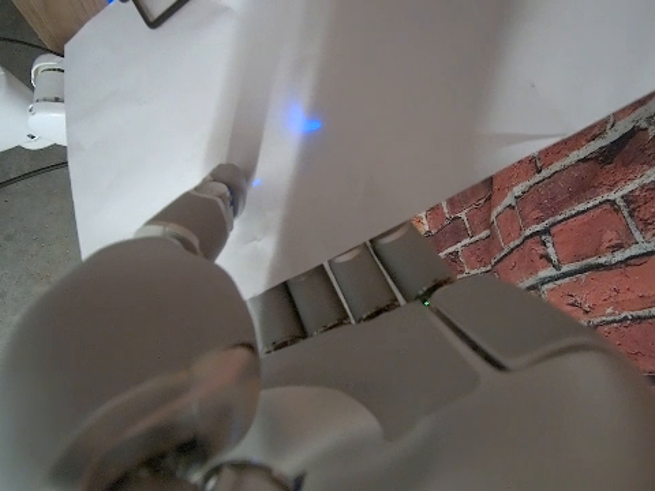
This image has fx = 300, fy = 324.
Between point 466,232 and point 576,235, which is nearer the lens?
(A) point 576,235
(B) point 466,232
(A) point 576,235
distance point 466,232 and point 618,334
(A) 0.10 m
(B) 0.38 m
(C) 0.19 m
(B) 0.38 m
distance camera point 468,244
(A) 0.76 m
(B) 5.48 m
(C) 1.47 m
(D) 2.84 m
(A) 0.76 m
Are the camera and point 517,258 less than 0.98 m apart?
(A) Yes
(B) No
(A) Yes
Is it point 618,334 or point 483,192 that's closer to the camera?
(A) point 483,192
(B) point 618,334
(B) point 618,334
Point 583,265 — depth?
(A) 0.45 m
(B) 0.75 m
(A) 0.45 m
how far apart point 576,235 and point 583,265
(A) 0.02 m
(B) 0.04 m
(B) 0.04 m
